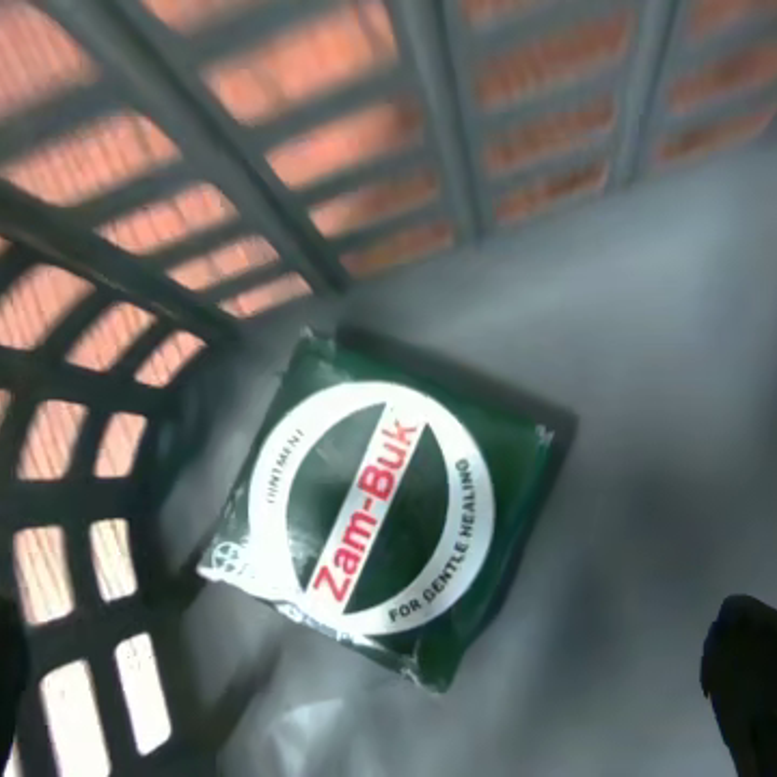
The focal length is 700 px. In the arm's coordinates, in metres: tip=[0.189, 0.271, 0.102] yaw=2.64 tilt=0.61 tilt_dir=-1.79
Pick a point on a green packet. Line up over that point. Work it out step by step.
Green packet: at (409, 454)
Going straight down, the gripper lands at: (413, 577)
Gap right in the image ≈ 0.000 m
Gap up in the image ≈ 0.027 m
Image right, in the arm's axes = (cos(yaw), sin(yaw)) = (cos(2.64), sin(2.64)) = (-0.877, 0.481)
Image up, in the arm's axes = (-sin(yaw), cos(yaw)) = (-0.481, -0.877)
Move = gap right · image right + gap up · image up = 0.000 · (-0.877, 0.481) + 0.027 · (-0.481, -0.877) = (-0.013, -0.024) m
New position = tip + move = (0.189, 0.271) + (-0.013, -0.024) = (0.176, 0.247) m
Distance to move = √((-0.013)² + (-0.024)²) = 0.027 m
Lined up before moving (within 0.02 m)? 0.027 ≥ 0.02, so no
